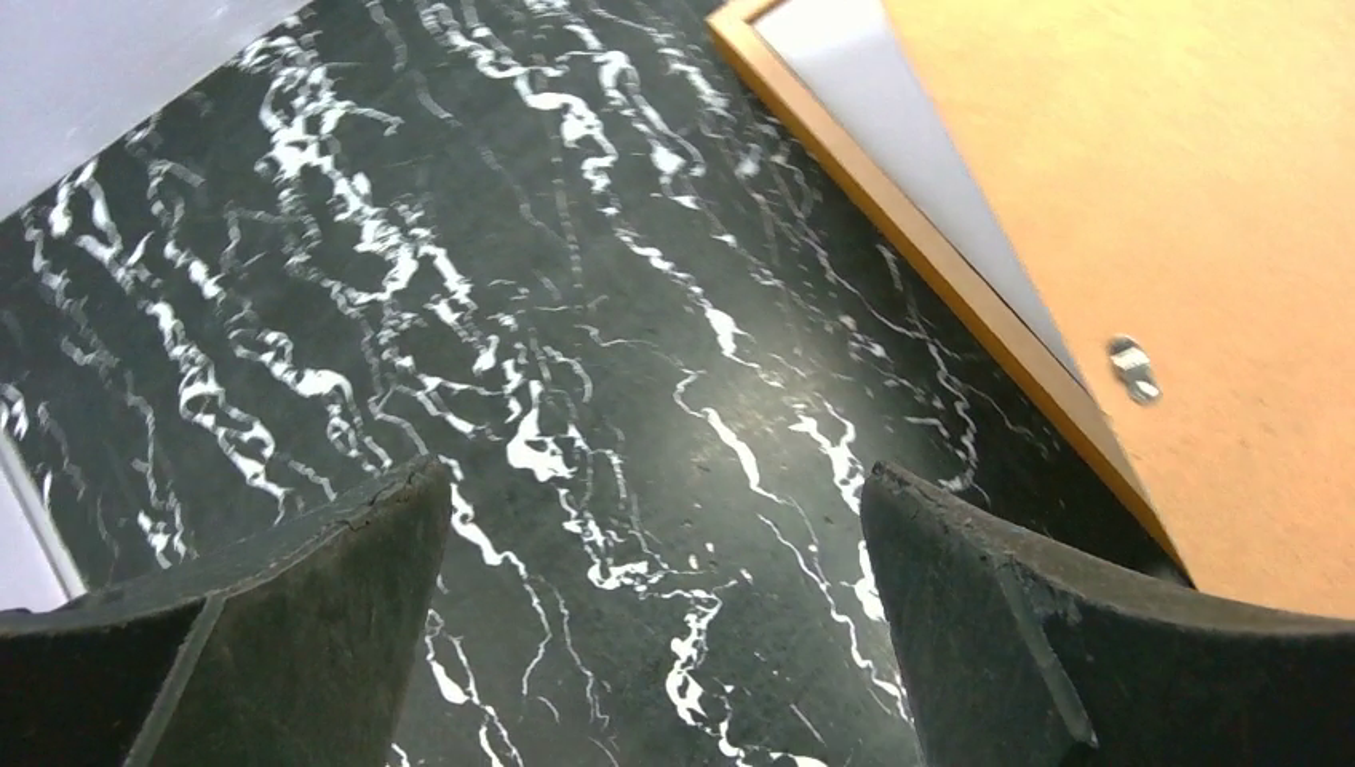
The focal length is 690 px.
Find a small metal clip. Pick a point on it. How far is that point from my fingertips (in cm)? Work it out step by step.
Where the fingertips would meet: at (653, 472), depth ≈ 14.9 cm
Small metal clip: at (1127, 352), depth ≈ 21.0 cm
Forward = object depth - fingertip depth = 21.0 - 14.9 = 6.1 cm
Right of the fingertips ≈ 14.4 cm
Down from the fingertips ≈ -2.9 cm
Distance = √(forward² + right² + down²) = √(6.1² + 14.4² + (-2.9)²) = 15.9 cm
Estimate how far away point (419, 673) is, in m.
0.365
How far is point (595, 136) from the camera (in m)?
0.418
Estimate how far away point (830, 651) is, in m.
0.347
